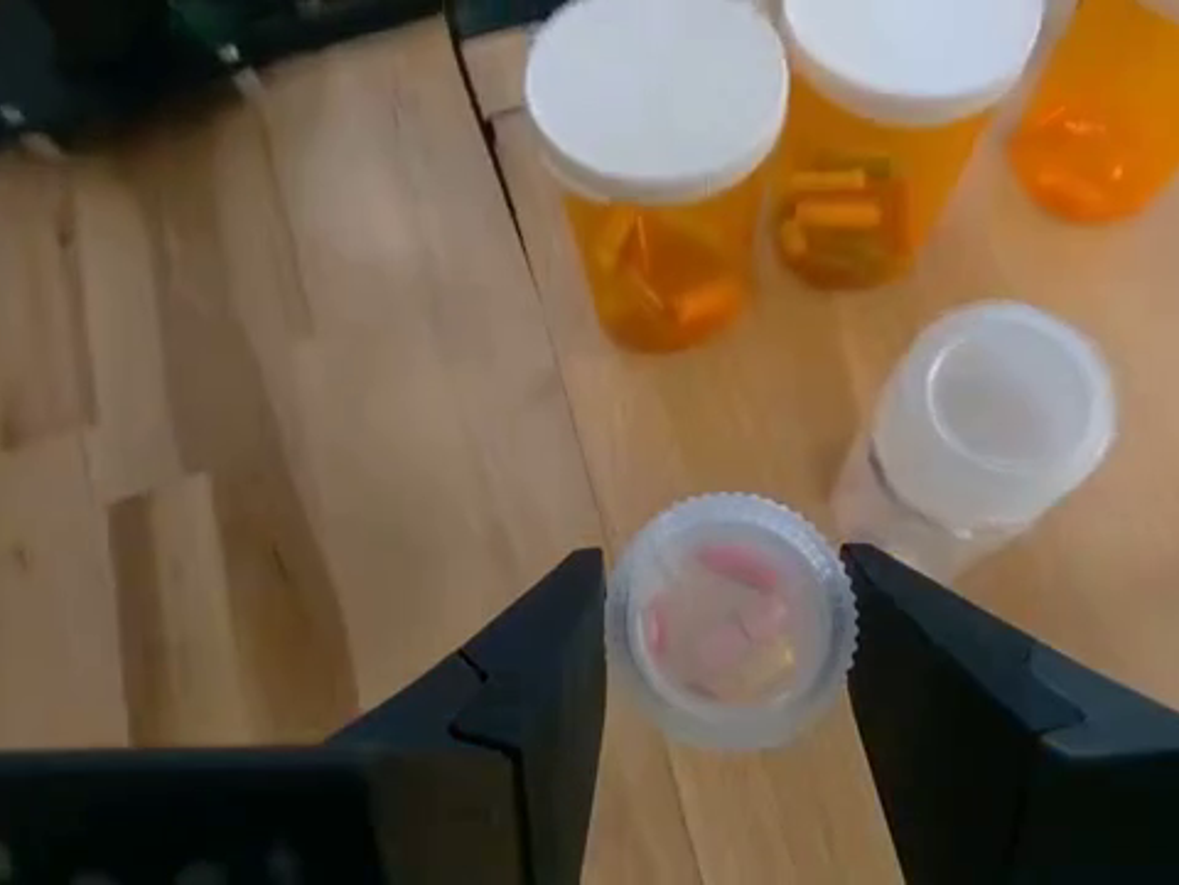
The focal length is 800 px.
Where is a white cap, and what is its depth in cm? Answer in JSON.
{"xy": [657, 72], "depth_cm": 13.5}
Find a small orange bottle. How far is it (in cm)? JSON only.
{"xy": [1160, 62], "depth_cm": 15.2}
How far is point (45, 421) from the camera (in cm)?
35.0
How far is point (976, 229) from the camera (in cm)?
19.7
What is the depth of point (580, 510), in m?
0.326
